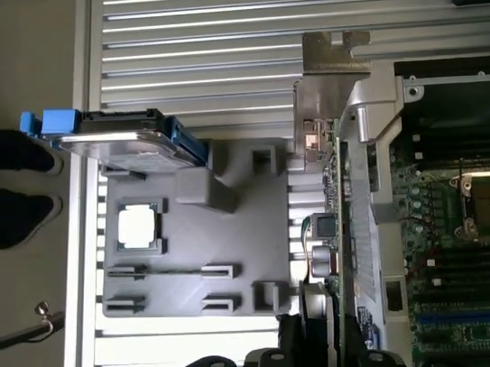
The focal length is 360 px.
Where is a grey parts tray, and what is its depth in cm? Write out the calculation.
Location: (211, 257)
Endpoints: (106, 230), (287, 227)
Size in pixels = sqrt((287 - 106)^2 + (230 - 227)^2) = 181 px
Physical size: about 21.6 cm
Distance from the camera = focal length * physical size / size in pixels = 360 * 21.6 / 181 = 43.0 cm
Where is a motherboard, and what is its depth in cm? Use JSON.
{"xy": [485, 194], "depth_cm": 39.1}
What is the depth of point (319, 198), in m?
0.422
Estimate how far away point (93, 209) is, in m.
0.437
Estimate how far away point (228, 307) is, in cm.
38.3
